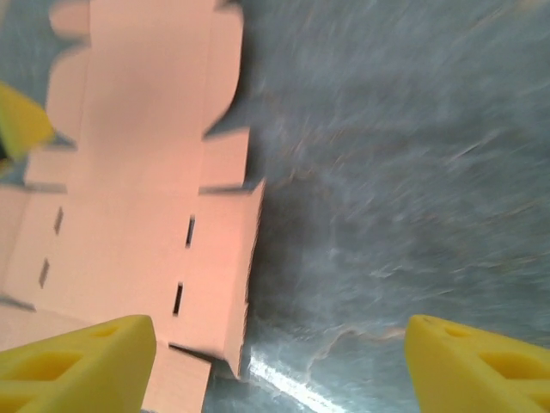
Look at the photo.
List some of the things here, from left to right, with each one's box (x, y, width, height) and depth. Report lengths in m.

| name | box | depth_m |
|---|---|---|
| unfolded cardboard box | [0, 0, 264, 413] | 0.254 |
| yellow object | [0, 83, 55, 78] | 0.143 |

